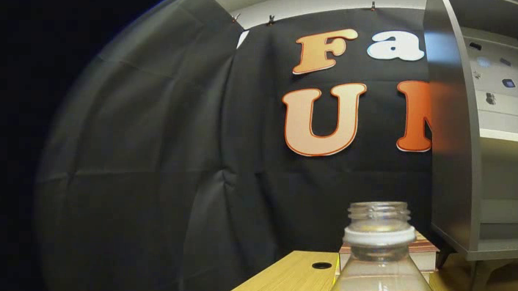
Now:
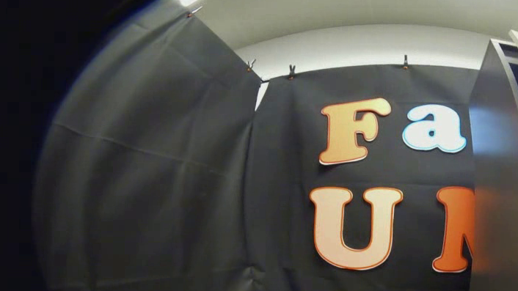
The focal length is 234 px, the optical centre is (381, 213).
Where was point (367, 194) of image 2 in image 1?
[334, 90]
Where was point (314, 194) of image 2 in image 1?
[286, 97]
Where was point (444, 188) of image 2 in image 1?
[404, 82]
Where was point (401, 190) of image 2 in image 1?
[365, 84]
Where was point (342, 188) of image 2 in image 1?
[312, 88]
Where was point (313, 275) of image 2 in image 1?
[282, 173]
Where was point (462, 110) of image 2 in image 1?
[420, 33]
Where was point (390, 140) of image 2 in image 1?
[356, 54]
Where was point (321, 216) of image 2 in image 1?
[292, 113]
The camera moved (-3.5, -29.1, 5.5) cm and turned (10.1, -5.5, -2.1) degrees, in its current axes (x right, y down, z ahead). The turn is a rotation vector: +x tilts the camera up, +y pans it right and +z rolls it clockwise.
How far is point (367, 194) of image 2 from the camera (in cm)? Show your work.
Match in image 1: (334, 90)
Lens distortion: too large to triangulate
Depth ≈ 75.4 cm
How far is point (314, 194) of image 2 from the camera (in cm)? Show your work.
Match in image 1: (286, 97)
Lens distortion: too large to triangulate
Depth ≈ 78.5 cm
